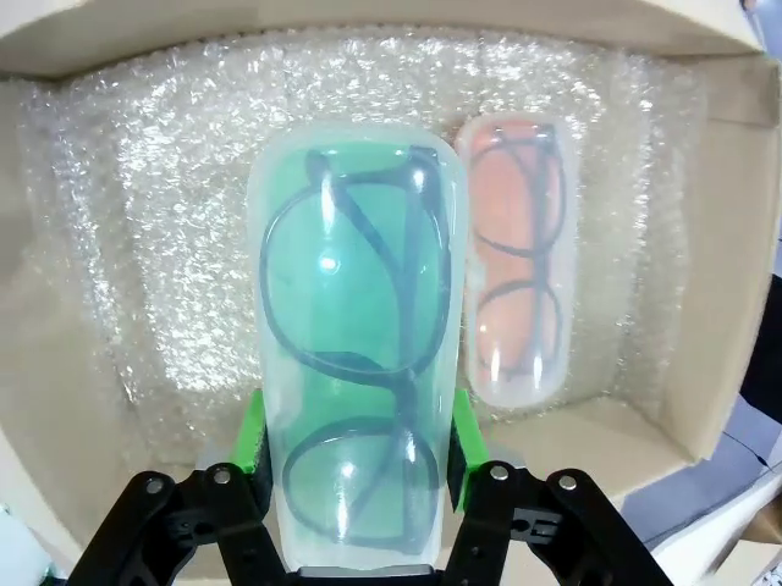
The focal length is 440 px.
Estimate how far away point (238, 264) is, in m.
0.218
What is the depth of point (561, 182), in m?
0.214
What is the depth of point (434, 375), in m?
0.115
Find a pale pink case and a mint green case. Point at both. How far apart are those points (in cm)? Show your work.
Pale pink case: pixel (519, 282), depth ≈ 22.6 cm
Mint green case: pixel (357, 330), depth ≈ 10.9 cm
Difference across the image ≈ 7.8 cm
Depth difference = 22.6 − 10.9 = 11.7 cm
Total distance = √(difference across the image² + depth difference²) = √(7.8² + 11.7²) = 14.1 cm
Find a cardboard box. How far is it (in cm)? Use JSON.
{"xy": [727, 245], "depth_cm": 19.9}
